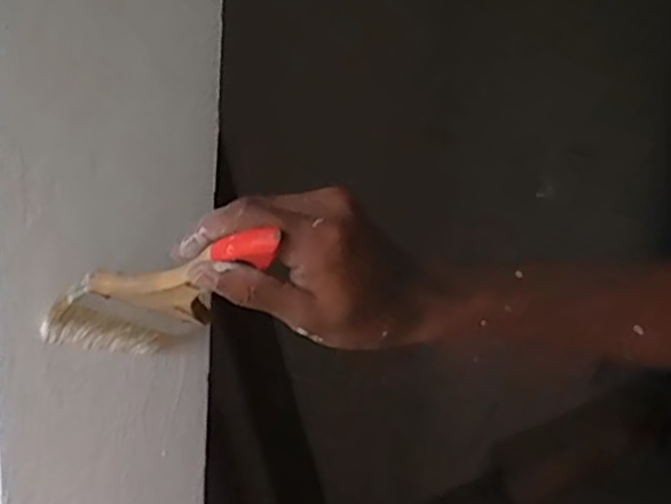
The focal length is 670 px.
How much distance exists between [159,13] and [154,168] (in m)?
0.10

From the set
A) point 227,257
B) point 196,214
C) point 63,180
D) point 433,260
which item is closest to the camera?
point 227,257

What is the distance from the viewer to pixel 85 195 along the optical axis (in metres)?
0.41

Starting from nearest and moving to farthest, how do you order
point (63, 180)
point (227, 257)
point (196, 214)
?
point (227, 257), point (63, 180), point (196, 214)

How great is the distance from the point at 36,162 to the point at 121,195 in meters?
0.05

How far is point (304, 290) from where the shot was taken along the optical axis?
31.6 centimetres

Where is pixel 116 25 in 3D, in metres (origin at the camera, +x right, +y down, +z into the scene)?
(-0.134, -0.138, 0.407)

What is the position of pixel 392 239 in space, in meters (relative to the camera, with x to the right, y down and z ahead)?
(0.030, -0.006, 0.356)

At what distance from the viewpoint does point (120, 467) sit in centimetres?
47.2

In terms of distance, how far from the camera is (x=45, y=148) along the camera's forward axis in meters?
0.39

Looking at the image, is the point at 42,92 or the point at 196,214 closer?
the point at 42,92

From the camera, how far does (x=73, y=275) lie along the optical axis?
0.42 metres

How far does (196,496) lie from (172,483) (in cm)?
2.9

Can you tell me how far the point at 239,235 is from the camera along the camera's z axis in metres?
0.30

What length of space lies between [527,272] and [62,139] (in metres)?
0.28

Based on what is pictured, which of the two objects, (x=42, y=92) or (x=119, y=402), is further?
(x=119, y=402)

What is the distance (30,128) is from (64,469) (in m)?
0.22

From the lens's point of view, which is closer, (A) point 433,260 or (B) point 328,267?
(B) point 328,267

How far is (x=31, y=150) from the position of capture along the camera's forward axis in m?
0.39

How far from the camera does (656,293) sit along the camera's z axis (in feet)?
1.22

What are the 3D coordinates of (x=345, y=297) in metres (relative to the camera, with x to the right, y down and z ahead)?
(0.005, 0.021, 0.314)

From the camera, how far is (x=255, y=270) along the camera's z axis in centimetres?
30.8

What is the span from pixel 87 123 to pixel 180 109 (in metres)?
0.06
